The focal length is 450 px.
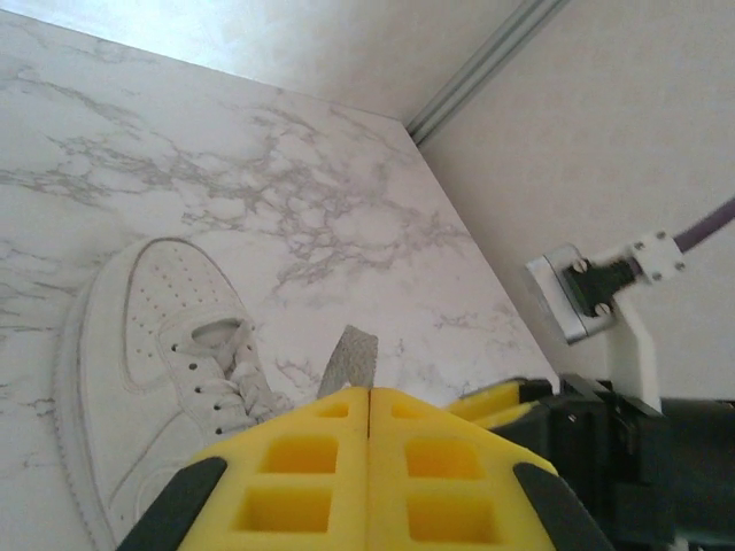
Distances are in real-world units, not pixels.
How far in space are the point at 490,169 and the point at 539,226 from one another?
4.69 inches

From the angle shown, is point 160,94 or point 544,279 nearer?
point 544,279

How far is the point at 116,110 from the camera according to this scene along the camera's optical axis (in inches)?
14.41

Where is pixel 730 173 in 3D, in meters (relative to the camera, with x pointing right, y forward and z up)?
(0.422, 0.515, 0.115)

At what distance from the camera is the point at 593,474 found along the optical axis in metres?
0.163

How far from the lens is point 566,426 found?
6.59 inches

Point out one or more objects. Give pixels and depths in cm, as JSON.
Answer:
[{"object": "sneaker", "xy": [151, 346], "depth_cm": 22.5}]

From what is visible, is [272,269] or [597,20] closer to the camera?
[272,269]

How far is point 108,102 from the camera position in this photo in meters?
0.365

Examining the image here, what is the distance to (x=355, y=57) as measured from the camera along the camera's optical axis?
56.8 cm

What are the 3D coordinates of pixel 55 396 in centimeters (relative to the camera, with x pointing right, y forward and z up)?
(-16.0, 22.9, -6.3)

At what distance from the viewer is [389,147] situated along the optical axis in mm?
658

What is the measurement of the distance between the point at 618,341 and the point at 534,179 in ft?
1.724

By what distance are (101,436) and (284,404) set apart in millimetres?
130

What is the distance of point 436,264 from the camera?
1.849 feet

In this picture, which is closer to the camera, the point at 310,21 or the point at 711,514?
the point at 711,514

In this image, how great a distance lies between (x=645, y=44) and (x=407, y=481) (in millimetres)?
682

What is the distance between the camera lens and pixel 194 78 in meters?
0.455
